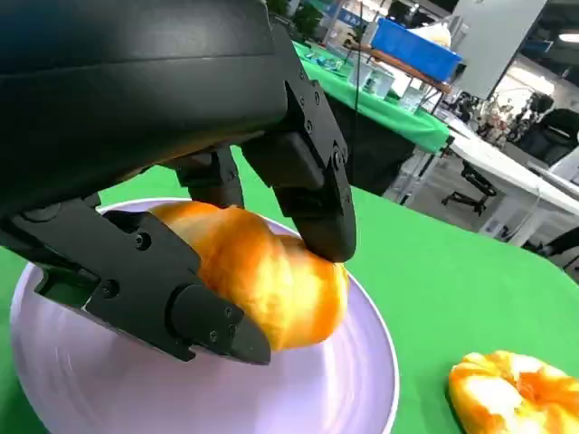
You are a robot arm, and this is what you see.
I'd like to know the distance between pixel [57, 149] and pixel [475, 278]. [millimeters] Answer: 448 mm
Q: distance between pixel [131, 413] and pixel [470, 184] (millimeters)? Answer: 4483 mm
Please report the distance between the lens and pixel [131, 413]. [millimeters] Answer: 143 mm
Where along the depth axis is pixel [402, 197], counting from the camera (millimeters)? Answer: 1003 mm
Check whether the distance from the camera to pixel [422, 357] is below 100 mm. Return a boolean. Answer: false
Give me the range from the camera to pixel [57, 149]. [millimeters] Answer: 55 mm
